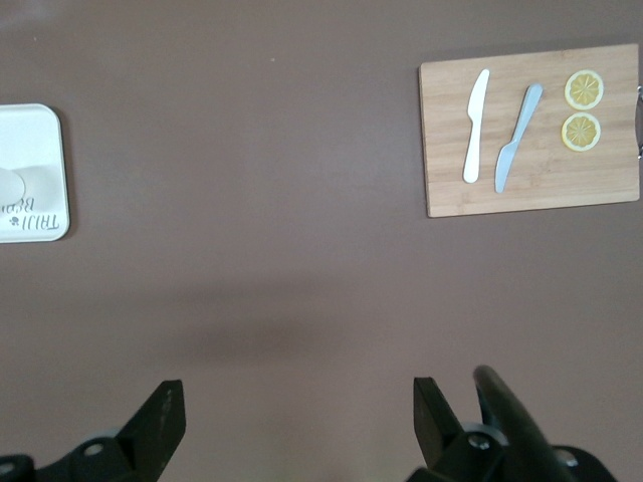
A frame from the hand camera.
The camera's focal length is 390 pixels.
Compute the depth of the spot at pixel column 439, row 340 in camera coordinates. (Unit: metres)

0.639 metres or so.

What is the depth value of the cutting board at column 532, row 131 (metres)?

The camera is 0.593 metres from the cutting board at column 532, row 131.

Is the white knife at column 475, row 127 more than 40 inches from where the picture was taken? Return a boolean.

False

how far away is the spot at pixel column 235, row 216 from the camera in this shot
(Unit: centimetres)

I'd estimate 63.3 centimetres.

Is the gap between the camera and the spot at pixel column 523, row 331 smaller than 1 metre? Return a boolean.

True

